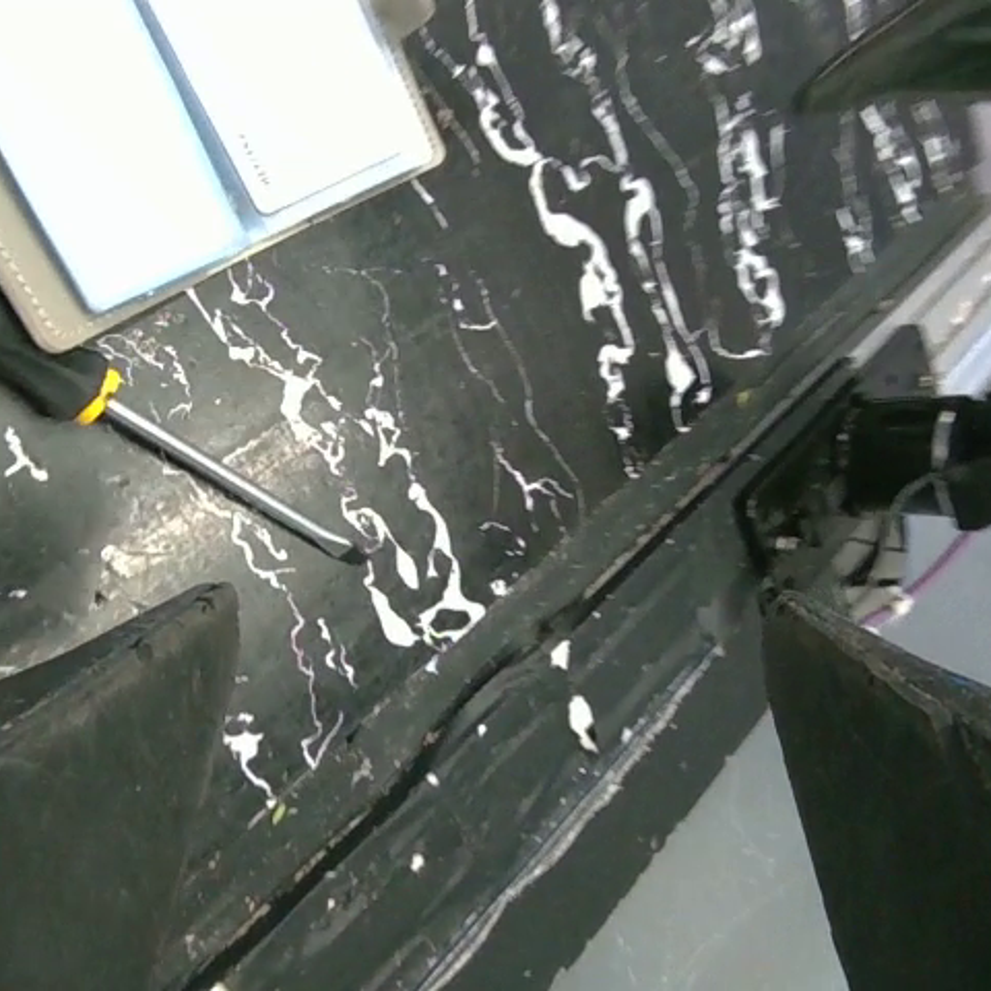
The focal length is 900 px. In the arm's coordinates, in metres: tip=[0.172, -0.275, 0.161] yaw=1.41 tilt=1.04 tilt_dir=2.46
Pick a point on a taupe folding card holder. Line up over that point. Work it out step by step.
Taupe folding card holder: pixel (141, 133)
Going straight down, the gripper lands at: (177, 553)
Error right in the picture ~ -0.017 m
Error up in the picture ~ 0.112 m
Picture right, in the arm's axes = (cos(yaw), sin(yaw)) = (cos(1.41), sin(1.41)) = (0.160, 0.987)
Picture up, in the arm's axes = (-sin(yaw), cos(yaw)) = (-0.987, 0.160)
Move = error right * picture right + error up * picture up = -0.017 * (0.160, 0.987) + 0.112 * (-0.987, 0.160) = (-0.113, 0.001) m
Target = tip + move = (0.172, -0.275) + (-0.113, 0.001) = (0.059, -0.274) m
Distance to move = sqrt((-0.113)**2 + 0.001**2) = 0.113 m
Lined up before the move (within 0.02 m)? 0.113 >= 0.02, so no
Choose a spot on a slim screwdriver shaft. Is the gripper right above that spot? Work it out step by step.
Slim screwdriver shaft: pixel (141, 428)
Going straight down, the gripper lands at: (177, 553)
Error right in the picture ~ -0.013 m
Error up in the picture ~ 0.035 m
Picture right, in the arm's axes = (cos(yaw), sin(yaw)) = (cos(1.41), sin(1.41)) = (0.160, 0.987)
Picture up, in the arm's axes = (-sin(yaw), cos(yaw)) = (-0.987, 0.160)
Move = error right * picture right + error up * picture up = -0.013 * (0.160, 0.987) + 0.035 * (-0.987, 0.160) = (-0.037, -0.007) m
Target = tip + move = (0.172, -0.275) + (-0.037, -0.007) = (0.135, -0.282) m
Distance to move = sqrt((-0.037)**2 + (-0.007)**2) = 0.038 m
Lined up (within 0.02 m)? 0.038 >= 0.02, so no
